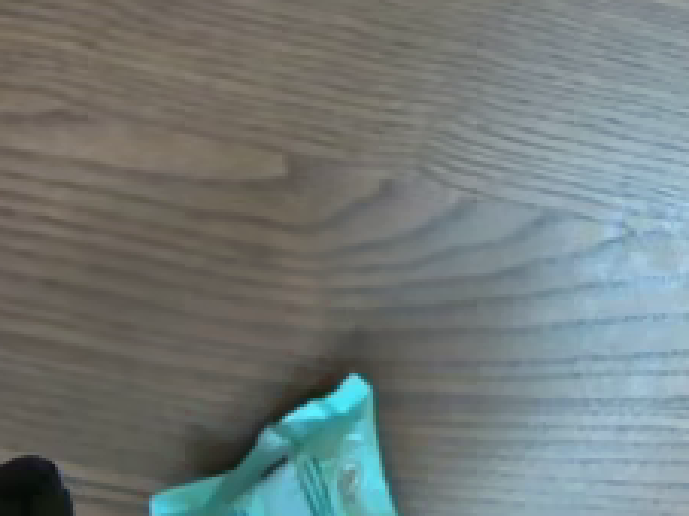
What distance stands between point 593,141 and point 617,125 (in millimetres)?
11

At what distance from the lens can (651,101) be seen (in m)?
0.369

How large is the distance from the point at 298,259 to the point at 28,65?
0.400 feet

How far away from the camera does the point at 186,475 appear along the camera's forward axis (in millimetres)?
383

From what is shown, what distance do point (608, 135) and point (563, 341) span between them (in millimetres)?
81

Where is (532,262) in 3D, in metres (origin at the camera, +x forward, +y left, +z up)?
(0.372, -0.072, -0.002)

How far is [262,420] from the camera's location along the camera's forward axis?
0.381 meters

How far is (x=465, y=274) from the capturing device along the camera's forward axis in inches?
14.76

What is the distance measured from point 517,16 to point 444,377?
0.463 feet

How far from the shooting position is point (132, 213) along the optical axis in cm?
38.8

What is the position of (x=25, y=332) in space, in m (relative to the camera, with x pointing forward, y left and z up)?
(0.390, 0.110, -0.025)

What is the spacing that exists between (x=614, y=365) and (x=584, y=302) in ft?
0.088

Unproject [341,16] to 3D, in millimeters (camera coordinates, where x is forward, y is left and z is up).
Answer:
(382, 1, 92)

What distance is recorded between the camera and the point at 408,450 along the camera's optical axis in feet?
1.232

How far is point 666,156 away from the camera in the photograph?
0.367 metres

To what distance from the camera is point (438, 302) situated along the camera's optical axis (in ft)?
1.232

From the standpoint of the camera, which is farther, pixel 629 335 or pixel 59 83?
pixel 59 83

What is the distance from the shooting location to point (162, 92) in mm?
388

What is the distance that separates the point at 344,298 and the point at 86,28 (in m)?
0.139
